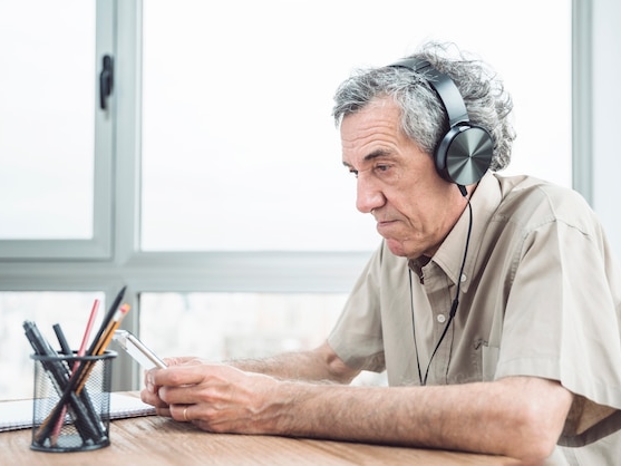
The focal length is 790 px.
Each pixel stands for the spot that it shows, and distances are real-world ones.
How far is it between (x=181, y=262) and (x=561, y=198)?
1.45 m

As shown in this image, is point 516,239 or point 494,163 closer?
point 516,239

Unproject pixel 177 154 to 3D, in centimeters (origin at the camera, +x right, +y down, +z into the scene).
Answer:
(-43, -26, 257)

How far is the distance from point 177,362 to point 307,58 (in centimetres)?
131

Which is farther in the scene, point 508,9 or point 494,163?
point 508,9

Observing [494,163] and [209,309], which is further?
[209,309]

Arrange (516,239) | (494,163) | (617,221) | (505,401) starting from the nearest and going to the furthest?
(505,401) → (516,239) → (494,163) → (617,221)

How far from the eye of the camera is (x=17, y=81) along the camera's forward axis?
8.66ft

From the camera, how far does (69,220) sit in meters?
2.61

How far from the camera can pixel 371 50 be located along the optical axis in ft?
8.20

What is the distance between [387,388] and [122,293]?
42 centimetres

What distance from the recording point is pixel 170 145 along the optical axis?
8.44 ft

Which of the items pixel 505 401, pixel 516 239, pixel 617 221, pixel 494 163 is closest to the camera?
pixel 505 401

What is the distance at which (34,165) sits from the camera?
263 cm

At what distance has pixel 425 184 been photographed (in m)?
1.50

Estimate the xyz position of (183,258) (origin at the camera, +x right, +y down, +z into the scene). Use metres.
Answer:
(-0.41, 0.08, 2.53)

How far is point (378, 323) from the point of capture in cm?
184

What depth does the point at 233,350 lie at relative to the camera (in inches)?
100

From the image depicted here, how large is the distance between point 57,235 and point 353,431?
5.79ft

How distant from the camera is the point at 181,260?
253cm

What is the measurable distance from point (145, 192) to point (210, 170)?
23cm

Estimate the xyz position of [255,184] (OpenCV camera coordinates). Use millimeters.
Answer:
(-177, -157, 2547)

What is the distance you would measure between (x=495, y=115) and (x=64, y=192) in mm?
1605
